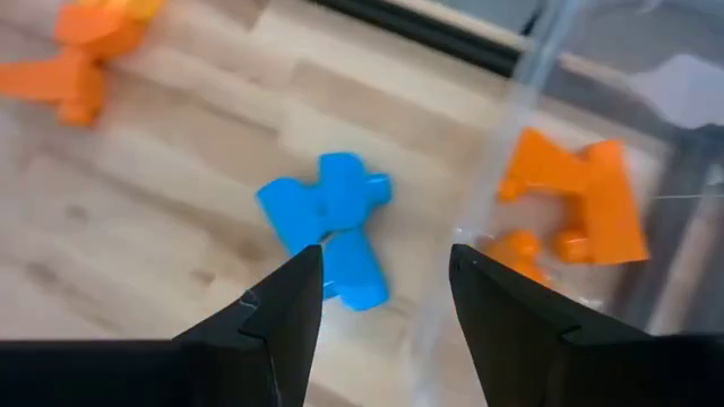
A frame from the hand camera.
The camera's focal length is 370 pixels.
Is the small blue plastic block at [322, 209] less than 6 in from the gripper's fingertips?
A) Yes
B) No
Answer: B) No
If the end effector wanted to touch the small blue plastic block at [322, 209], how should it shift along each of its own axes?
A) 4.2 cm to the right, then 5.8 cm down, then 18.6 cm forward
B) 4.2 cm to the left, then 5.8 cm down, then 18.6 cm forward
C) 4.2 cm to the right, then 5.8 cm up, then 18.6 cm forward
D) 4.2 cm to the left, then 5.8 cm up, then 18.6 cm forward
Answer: B) 4.2 cm to the left, then 5.8 cm down, then 18.6 cm forward
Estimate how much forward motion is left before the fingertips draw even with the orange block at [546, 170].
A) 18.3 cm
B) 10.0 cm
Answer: A) 18.3 cm
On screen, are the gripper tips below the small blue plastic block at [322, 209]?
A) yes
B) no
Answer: A) yes
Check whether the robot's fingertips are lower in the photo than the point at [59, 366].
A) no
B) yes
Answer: A) no
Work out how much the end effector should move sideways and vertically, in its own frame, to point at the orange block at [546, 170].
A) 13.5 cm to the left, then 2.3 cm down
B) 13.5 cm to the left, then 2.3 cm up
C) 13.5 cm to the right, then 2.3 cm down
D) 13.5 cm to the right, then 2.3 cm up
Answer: C) 13.5 cm to the right, then 2.3 cm down
